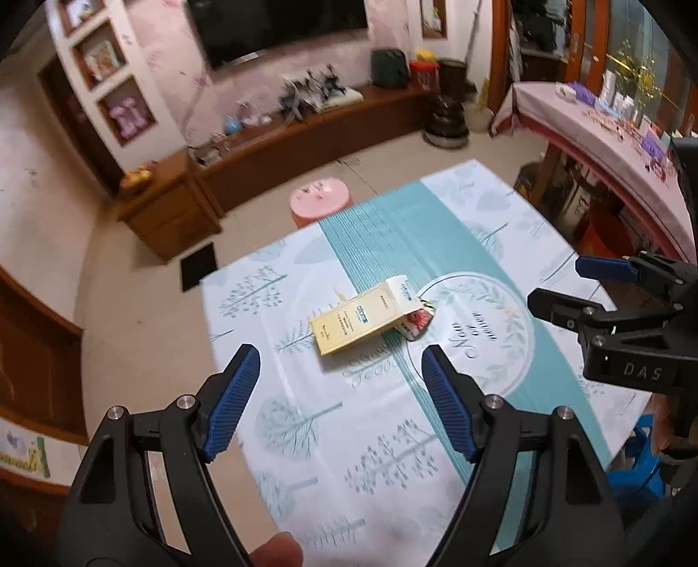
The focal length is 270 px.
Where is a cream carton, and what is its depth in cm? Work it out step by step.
Position in the image: (381, 305)
Endpoints: (316, 341), (412, 290)
Span in pixels = √((412 − 316)² + (341 − 290)²) = 109 px
True span ≈ 15.3 cm
Distance = focal length × true span ÷ span in pixels = 270 × 15.3 ÷ 109 = 37.9 cm
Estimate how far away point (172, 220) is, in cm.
142.6
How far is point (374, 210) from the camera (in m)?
0.54
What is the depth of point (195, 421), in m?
0.07
